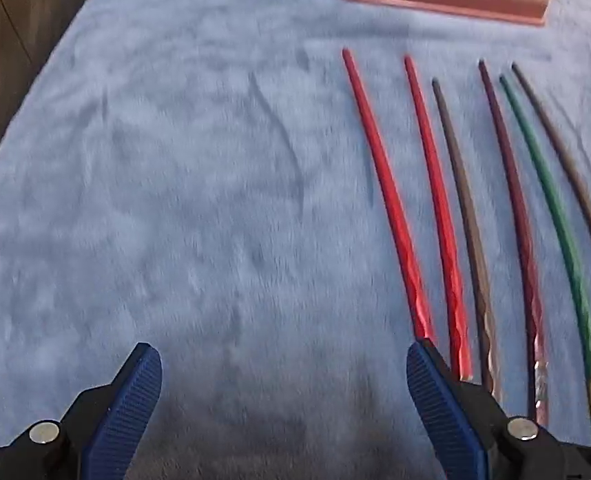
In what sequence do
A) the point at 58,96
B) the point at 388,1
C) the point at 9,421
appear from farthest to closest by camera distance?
the point at 388,1
the point at 58,96
the point at 9,421

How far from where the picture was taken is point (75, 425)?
0.248ft

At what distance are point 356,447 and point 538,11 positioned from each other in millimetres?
354

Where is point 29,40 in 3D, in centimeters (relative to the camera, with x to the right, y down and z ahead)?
(-29.9, -22.5, 37.0)

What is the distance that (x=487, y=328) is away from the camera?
175mm

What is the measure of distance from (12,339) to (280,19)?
270 millimetres

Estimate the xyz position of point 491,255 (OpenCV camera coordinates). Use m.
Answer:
(0.097, 0.008, 0.195)

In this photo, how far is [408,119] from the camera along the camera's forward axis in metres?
0.233

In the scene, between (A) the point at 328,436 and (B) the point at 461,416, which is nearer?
(B) the point at 461,416

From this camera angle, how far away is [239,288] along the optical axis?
189 mm

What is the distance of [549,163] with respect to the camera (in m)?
0.220

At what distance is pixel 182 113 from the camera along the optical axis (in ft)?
0.776

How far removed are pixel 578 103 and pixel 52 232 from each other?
0.351m

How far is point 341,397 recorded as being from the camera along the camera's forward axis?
16.7cm

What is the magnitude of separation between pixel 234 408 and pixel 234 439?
0.53 inches

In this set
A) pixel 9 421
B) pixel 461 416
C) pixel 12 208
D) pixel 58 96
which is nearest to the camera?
pixel 461 416

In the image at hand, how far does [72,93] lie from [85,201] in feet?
0.319

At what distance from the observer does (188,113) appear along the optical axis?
0.776 feet

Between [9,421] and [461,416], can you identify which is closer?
[461,416]

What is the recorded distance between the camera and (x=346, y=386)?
169 mm

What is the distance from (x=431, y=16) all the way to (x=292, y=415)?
0.957ft

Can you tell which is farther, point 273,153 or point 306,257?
point 273,153

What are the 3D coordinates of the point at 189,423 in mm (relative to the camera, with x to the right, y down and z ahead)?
(-44, 76, 161)
